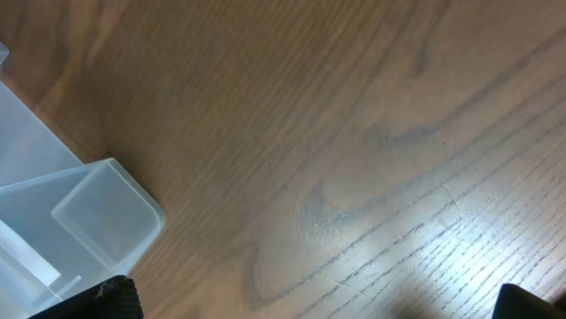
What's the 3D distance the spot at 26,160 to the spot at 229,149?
6.5 in.
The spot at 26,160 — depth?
12.1 in.
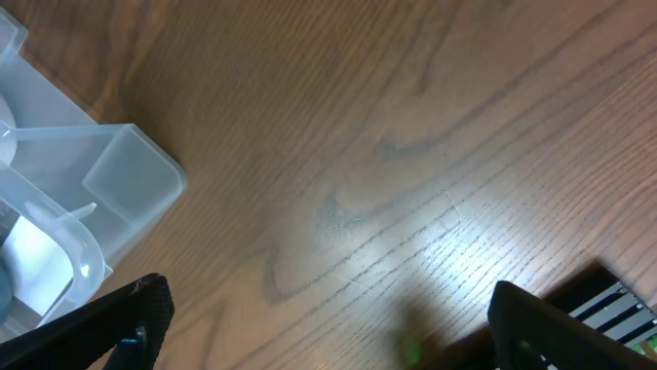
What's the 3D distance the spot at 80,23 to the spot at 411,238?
12.2 in.
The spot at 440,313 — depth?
11.7 in.
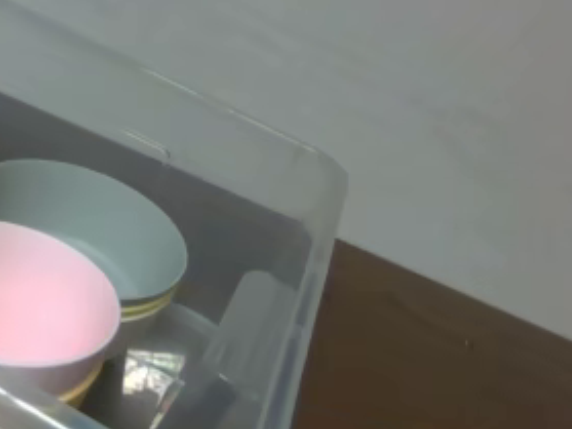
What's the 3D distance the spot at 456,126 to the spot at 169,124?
10.8 in.
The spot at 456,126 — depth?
22.4 in.
